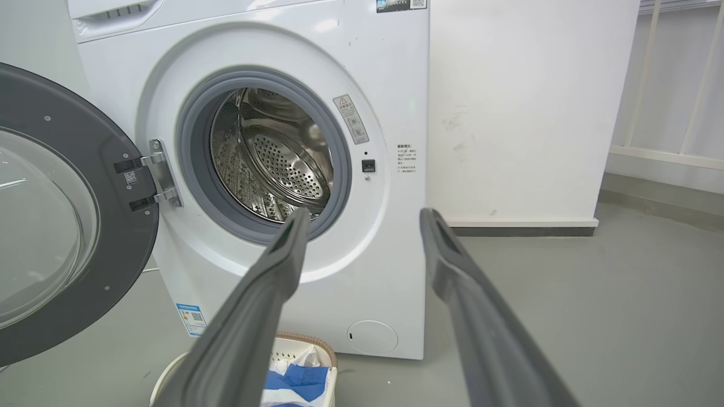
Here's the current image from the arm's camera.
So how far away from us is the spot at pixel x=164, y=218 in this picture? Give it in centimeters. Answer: 58.4 cm
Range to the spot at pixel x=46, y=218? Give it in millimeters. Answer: 412 mm
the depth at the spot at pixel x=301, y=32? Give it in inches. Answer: 15.6 in
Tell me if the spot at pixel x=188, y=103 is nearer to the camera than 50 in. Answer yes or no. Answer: yes
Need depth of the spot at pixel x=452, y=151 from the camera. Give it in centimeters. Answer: 101.3 cm
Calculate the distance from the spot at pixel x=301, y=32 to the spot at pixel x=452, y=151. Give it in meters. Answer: 0.749 m
